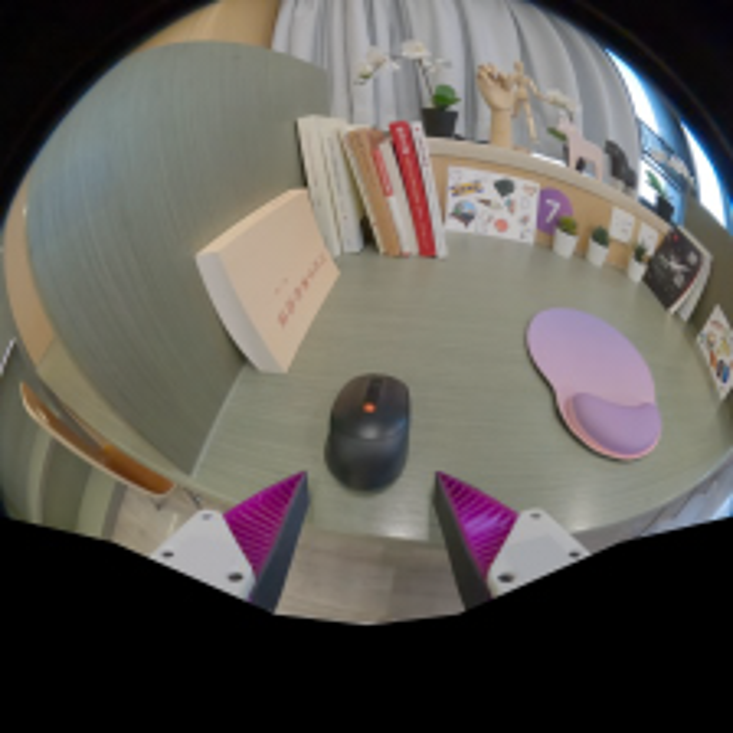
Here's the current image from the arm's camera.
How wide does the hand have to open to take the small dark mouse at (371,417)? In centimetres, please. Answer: Close to 5.7 cm.
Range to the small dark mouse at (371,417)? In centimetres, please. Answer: 21.2 cm, roughly.
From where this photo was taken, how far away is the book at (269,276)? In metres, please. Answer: The depth is 0.281 m.
